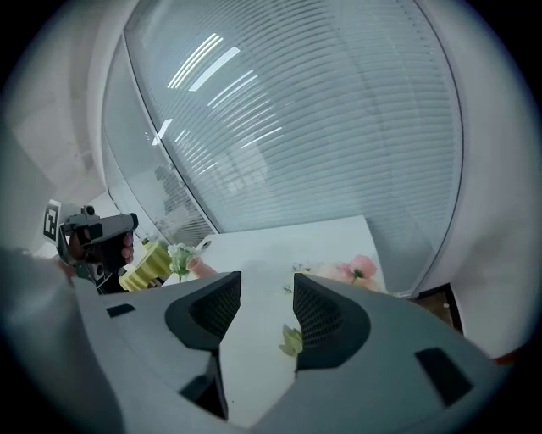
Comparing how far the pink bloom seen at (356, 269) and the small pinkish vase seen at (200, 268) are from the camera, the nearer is the pink bloom.
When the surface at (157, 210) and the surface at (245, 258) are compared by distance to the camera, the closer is the surface at (245, 258).
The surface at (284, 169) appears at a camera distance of 394 millimeters.
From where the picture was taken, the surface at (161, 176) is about 635 millimeters away.
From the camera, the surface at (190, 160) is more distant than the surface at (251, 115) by 176 millimeters.
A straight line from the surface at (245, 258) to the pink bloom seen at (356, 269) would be 354 millimeters long.
